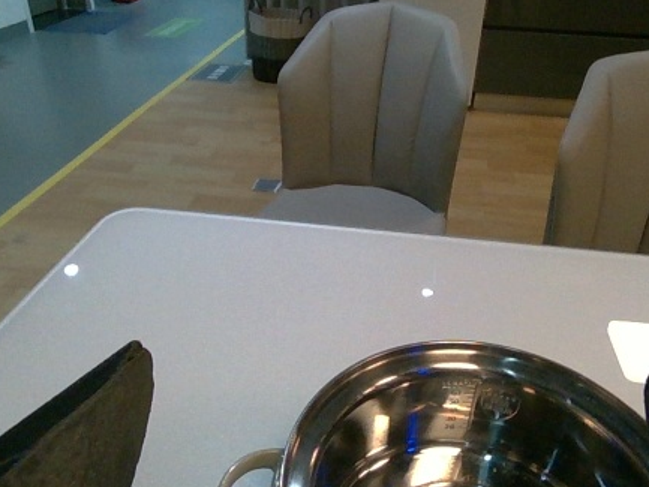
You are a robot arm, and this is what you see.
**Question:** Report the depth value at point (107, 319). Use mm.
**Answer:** It's roughly 684 millimeters from the lens.

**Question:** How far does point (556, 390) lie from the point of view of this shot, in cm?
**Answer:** Roughly 39.9 centimeters.

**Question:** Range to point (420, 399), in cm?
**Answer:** Somewhere near 41.7 centimeters.

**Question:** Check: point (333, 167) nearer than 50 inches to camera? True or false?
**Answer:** False

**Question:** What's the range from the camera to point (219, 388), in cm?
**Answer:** Looks like 58.7 centimeters.

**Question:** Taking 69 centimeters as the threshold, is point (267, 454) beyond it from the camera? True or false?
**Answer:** False

